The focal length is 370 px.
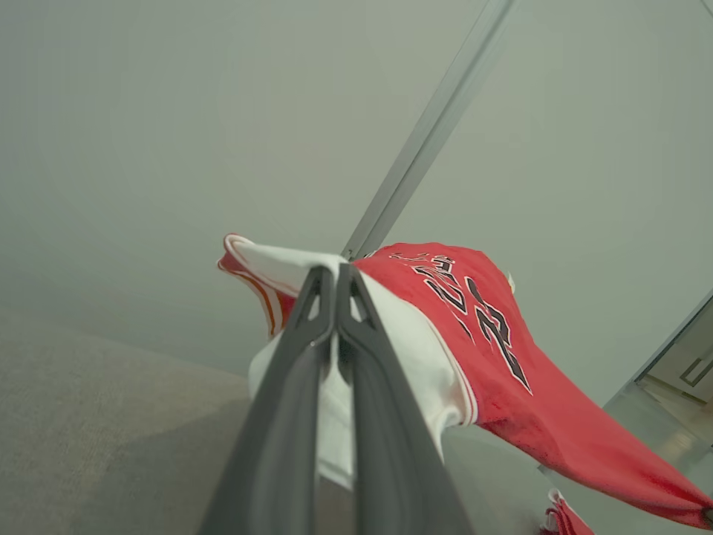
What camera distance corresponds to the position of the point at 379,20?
1.753 feet

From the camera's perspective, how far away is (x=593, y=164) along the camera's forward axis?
0.752 metres

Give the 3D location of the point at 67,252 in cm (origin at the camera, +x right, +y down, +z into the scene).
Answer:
(-48.2, -2.5, 55.0)

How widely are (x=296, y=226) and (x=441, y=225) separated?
285 millimetres

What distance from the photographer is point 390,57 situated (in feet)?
1.841

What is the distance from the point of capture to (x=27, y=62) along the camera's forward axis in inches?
16.93

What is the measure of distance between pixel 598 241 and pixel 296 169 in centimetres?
68.6

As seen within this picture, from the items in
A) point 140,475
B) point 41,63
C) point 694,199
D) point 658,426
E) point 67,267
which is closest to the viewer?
point 140,475

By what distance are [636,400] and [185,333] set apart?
3.870 meters

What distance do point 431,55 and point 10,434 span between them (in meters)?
0.684

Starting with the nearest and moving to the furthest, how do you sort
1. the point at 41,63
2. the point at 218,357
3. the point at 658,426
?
the point at 41,63, the point at 218,357, the point at 658,426

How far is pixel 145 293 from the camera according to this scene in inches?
24.24

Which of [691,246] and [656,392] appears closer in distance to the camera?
[691,246]

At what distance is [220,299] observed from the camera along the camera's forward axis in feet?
2.166

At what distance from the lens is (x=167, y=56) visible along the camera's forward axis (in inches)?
18.71

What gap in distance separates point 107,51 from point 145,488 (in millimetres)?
541

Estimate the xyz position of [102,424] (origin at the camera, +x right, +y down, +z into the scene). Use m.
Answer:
(-0.212, 0.132, 0.281)

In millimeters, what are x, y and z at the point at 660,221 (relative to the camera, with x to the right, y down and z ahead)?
(683, -105, 864)

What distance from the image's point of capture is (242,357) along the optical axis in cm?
72.3

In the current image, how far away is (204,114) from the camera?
1.711 ft

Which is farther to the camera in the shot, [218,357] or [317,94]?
[218,357]

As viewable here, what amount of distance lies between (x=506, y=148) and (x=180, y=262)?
0.627m

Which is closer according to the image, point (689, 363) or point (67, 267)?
point (67, 267)
